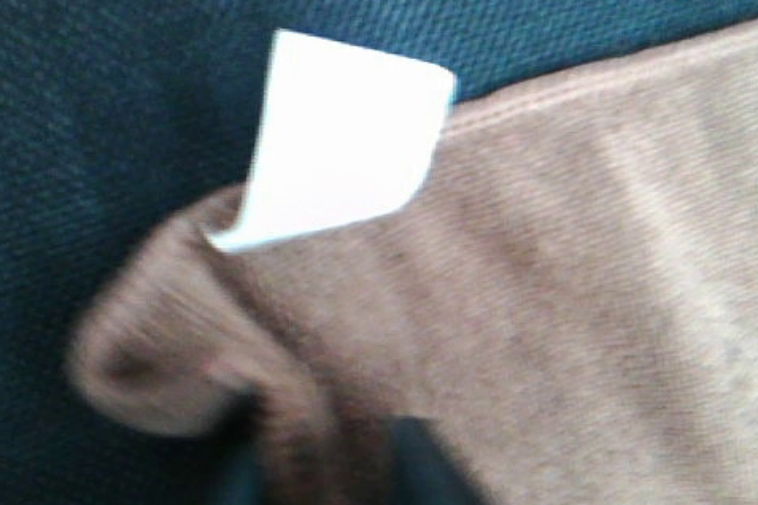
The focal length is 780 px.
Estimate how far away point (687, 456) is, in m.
0.136
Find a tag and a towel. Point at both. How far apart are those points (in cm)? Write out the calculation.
Tag: pixel (332, 140), depth ≈ 11.2 cm
Towel: pixel (611, 324), depth ≈ 13.1 cm
Difference in the image plane ≈ 5.4 cm
Depth difference = 13.1 - 11.2 = 1.9 cm
Straight-line distance = sqrt(difference in the image plane^2 + depth difference^2) = sqrt(5.4^2 + 1.9^2) = 5.7 cm
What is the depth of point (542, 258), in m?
0.127
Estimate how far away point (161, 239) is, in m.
0.104
